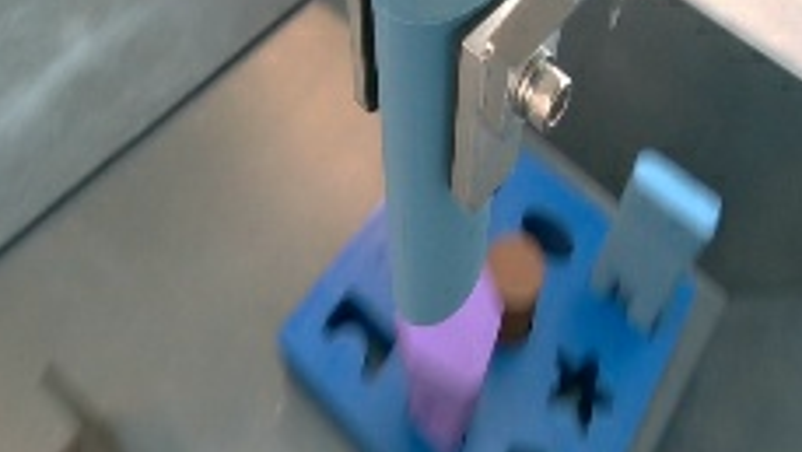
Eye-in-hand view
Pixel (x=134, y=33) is 4.9 centimeters above the work surface.
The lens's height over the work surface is 41.4 centimeters.
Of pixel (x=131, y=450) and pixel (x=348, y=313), pixel (x=348, y=313) is higher.
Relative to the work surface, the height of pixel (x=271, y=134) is 0.0 centimeters.
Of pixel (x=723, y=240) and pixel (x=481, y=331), pixel (x=481, y=331) is higher.
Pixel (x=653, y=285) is 9.1 centimeters above the work surface.
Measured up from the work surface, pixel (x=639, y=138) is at 5.2 centimeters.
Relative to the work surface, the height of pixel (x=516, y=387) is 4.9 centimeters.
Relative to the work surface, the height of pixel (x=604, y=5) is 11.4 centimeters.
